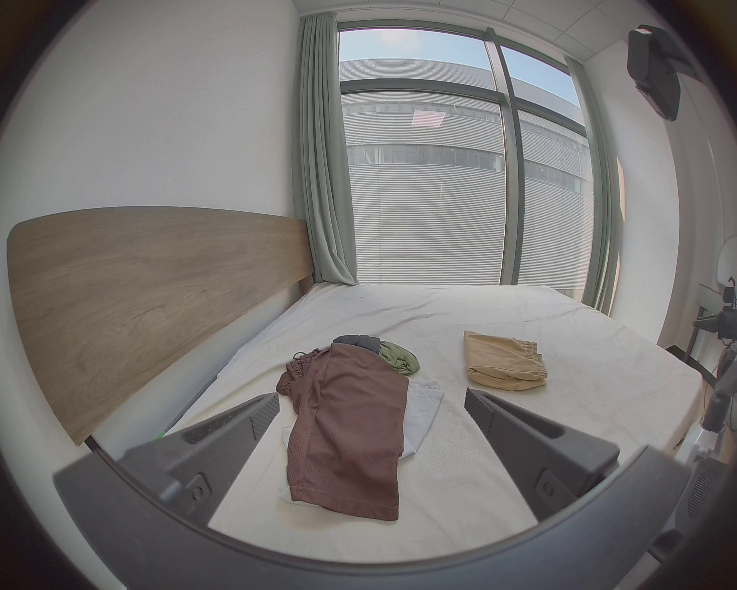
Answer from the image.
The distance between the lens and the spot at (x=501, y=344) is 55.7 cm.
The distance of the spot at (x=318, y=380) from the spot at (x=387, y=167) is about 149.9 cm.
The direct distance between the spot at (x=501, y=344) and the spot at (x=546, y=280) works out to 148.1 cm.
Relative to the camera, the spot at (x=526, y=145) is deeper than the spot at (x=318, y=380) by 71.0 cm.
